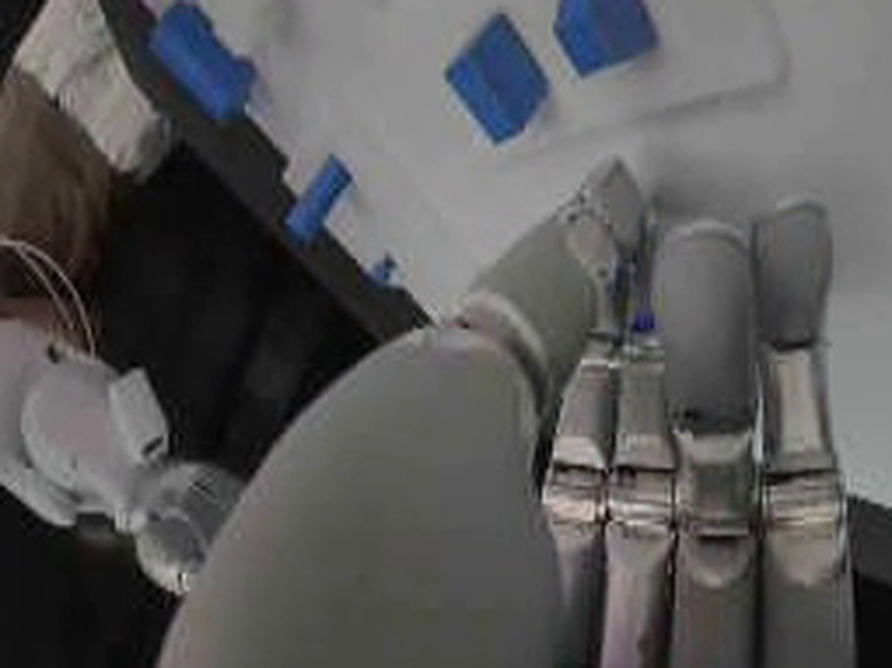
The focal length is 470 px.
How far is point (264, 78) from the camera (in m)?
0.229
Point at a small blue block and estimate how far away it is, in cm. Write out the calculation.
Location: (498, 82)
Endpoints: (474, 43), (528, 120)
Span in the image = √((528 - 474)² + (120 - 43)²) = 94 px
Real span ≈ 2.0 cm
Distance from the camera = focal length · real span / span in the image = 470 · 2.0 / 94 = 10.0 cm
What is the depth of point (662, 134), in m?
0.113
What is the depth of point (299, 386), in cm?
103.6
